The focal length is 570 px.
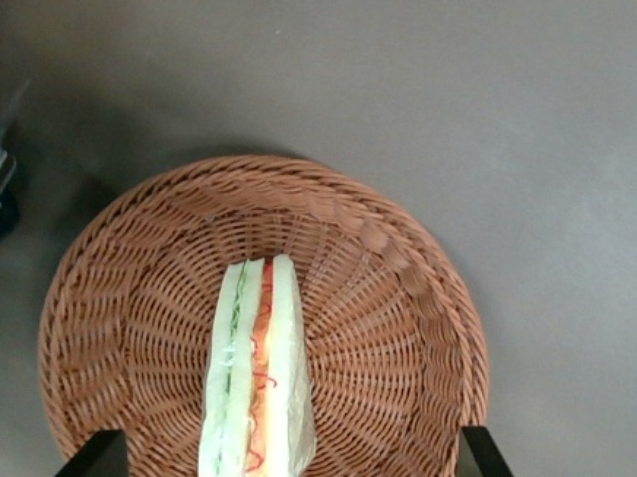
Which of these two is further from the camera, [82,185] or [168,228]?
[82,185]

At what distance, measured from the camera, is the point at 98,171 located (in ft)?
1.347

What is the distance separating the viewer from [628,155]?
362mm

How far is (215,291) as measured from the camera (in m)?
0.399

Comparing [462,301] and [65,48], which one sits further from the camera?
[65,48]

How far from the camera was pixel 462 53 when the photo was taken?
1.199ft

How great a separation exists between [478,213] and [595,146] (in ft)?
0.291

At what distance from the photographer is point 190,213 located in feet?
1.243

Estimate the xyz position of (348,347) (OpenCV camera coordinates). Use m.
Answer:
(0.021, 0.076, 0.391)

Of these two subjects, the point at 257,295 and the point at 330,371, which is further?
the point at 330,371

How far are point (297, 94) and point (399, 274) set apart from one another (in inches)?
5.48

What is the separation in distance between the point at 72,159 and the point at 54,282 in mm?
93

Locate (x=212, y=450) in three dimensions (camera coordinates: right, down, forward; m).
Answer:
(-0.056, 0.114, 0.306)

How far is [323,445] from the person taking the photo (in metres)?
0.409

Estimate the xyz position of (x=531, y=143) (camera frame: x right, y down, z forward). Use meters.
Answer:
(0.142, -0.064, 0.369)

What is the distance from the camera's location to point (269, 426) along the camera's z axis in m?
0.308

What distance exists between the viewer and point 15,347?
44.4 cm

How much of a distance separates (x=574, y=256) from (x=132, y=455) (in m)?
0.346

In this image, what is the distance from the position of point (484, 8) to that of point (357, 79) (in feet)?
0.306

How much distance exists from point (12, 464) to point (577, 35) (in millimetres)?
525

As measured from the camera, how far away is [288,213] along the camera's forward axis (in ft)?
1.267

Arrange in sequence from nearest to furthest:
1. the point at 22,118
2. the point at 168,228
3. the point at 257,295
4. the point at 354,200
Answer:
the point at 354,200, the point at 257,295, the point at 168,228, the point at 22,118

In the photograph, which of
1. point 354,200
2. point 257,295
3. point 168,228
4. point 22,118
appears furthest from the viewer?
point 22,118
